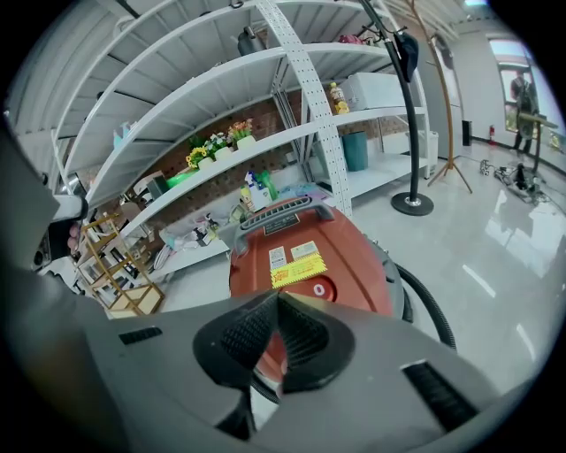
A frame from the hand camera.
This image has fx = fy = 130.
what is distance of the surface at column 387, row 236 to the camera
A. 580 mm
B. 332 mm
A. 580 mm
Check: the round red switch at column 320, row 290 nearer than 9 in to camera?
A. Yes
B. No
A. Yes
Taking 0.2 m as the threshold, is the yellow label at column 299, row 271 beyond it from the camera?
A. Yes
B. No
B. No
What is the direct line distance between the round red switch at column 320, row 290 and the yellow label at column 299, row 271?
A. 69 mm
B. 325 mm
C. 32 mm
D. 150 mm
C. 32 mm
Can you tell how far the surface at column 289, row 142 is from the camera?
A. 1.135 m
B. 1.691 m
A. 1.135 m
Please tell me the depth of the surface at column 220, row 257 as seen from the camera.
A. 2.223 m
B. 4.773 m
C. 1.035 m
C. 1.035 m
